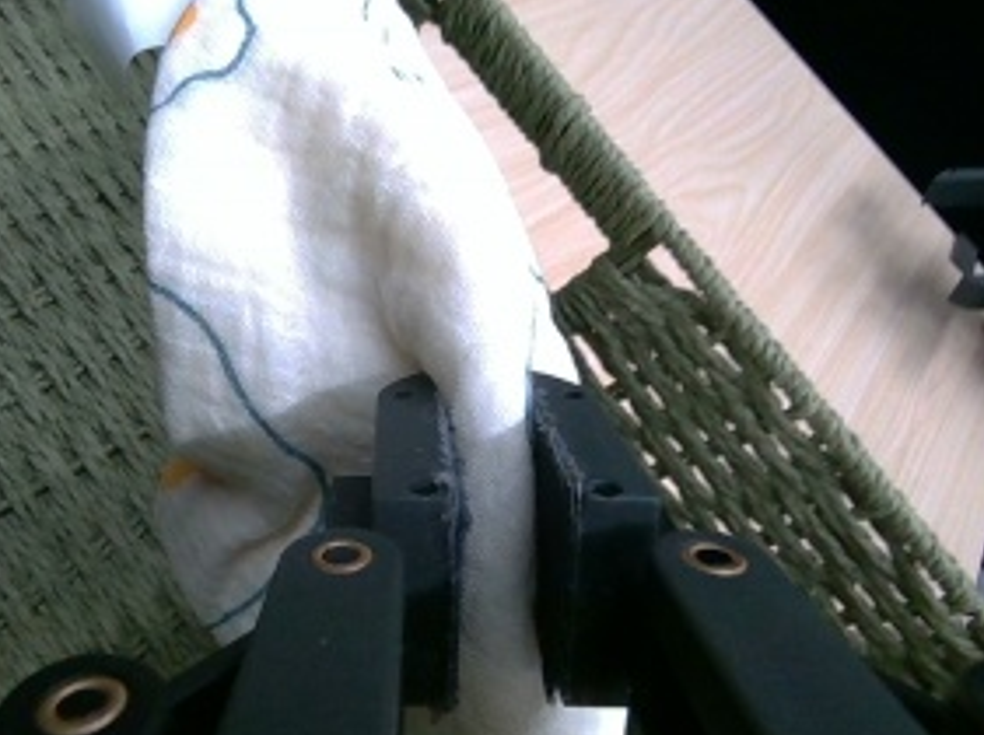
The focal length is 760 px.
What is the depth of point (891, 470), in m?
0.405
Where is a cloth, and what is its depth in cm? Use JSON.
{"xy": [348, 278], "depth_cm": 11.4}
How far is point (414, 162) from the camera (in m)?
0.101
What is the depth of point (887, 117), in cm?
86.0
